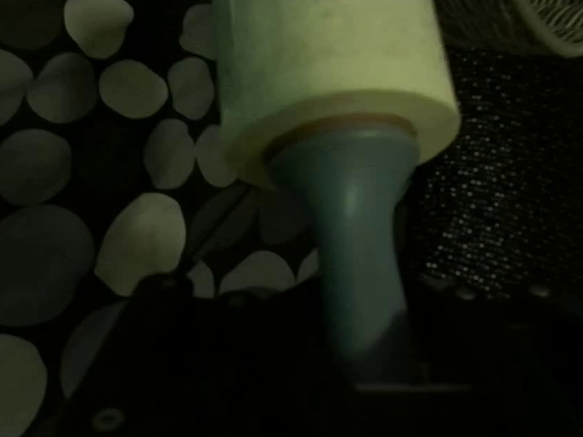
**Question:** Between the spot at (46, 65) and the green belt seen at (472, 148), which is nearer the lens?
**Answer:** Not visible.

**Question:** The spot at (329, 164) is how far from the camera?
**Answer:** 12.6cm.

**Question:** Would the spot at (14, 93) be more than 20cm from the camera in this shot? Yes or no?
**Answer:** Yes.

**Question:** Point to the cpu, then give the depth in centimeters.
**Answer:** Not in view.

